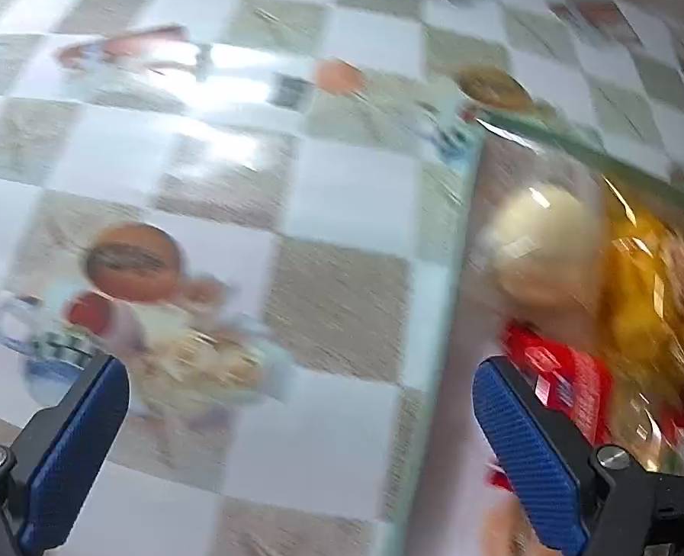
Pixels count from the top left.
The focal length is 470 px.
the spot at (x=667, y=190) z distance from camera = 237 millimetres
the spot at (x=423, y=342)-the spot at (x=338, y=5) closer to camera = the spot at (x=423, y=342)
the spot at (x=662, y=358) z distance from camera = 191 millimetres
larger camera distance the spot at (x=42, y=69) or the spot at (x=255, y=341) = the spot at (x=42, y=69)
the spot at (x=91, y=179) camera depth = 219 millimetres
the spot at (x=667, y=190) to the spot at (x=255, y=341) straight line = 256 millimetres
